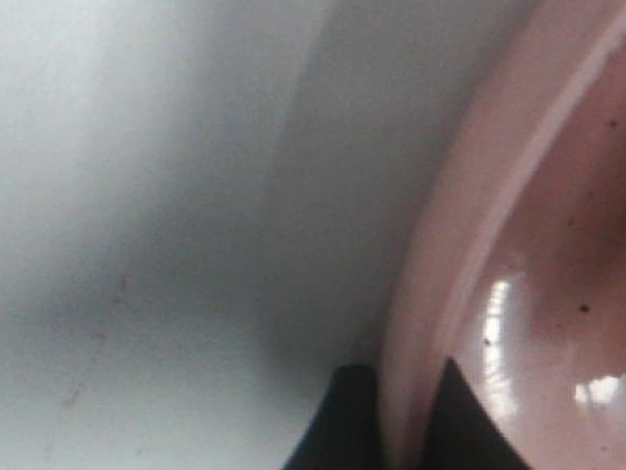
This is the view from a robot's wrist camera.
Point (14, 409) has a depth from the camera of 11 cm.
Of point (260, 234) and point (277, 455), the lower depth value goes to point (260, 234).
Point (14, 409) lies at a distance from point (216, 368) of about 3 cm.
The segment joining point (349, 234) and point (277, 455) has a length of 4 cm.
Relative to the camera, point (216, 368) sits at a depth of 12 cm.
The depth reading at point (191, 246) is 11 cm.
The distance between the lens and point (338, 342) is 12 cm.
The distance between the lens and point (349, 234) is 11 cm.
